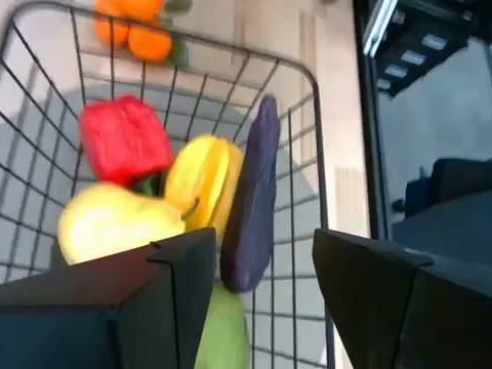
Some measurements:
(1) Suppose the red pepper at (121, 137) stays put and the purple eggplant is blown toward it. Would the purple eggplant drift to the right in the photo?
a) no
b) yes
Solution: a
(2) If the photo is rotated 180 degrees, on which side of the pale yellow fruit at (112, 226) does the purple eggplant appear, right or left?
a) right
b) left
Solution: b
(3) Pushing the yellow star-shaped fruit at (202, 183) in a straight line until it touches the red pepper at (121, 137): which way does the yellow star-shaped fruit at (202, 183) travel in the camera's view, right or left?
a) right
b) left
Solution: b
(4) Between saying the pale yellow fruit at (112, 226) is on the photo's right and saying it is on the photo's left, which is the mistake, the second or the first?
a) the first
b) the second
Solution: a
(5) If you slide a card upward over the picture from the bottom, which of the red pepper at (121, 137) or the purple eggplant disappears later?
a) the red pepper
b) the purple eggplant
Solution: a
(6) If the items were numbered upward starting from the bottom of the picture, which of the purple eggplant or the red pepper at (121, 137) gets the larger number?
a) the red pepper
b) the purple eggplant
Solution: a
